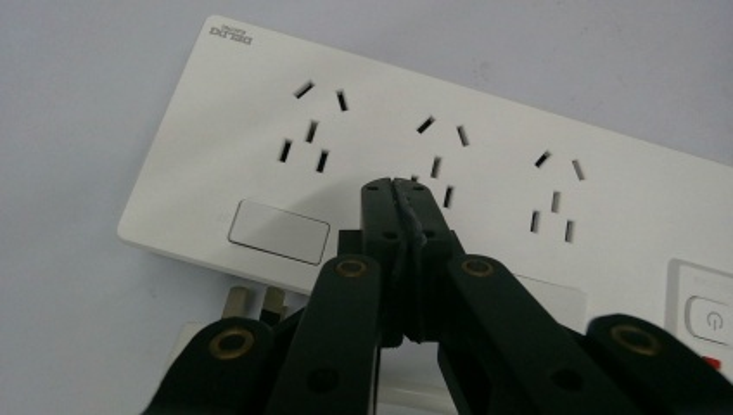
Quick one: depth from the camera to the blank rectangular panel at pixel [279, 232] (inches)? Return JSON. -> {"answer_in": 5}
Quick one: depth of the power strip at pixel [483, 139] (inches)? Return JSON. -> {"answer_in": 5}
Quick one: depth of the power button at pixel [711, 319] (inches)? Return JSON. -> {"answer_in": 5}
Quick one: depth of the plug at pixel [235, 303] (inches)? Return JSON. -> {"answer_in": 5}
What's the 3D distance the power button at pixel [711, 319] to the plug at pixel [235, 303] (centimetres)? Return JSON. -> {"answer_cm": 16}
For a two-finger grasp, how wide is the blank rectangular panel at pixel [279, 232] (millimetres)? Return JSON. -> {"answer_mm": 14}
